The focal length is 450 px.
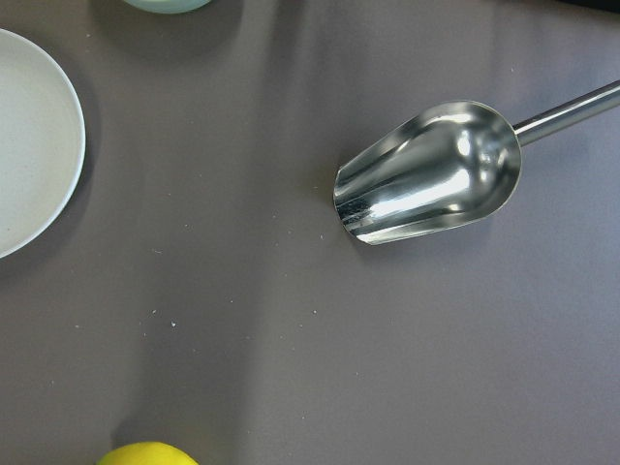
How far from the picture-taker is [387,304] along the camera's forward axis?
1.229 feet

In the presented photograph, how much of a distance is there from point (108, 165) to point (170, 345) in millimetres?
161

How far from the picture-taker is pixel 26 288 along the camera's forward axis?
370 millimetres

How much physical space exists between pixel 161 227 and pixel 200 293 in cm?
6.4

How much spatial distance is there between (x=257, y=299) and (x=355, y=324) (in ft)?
0.275

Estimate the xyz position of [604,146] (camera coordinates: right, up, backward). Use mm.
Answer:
(257, 74, -390)

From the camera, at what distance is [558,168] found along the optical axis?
0.388 metres

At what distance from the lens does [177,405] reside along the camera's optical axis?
0.364 metres

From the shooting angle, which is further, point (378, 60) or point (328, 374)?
point (378, 60)

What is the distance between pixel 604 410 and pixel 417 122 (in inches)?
11.21

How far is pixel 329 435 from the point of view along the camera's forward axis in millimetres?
364

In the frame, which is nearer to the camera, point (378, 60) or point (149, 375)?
point (149, 375)

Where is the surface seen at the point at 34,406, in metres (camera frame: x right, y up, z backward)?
(-0.225, -0.142, -0.362)

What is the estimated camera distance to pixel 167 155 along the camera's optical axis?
0.383 metres

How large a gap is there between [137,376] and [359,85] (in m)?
0.308

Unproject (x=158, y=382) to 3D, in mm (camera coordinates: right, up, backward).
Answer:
(-125, -123, -365)

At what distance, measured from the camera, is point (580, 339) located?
375 millimetres

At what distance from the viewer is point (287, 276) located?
375 mm

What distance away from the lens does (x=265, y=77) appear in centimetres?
39.0

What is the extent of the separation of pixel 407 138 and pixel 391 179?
3.5cm
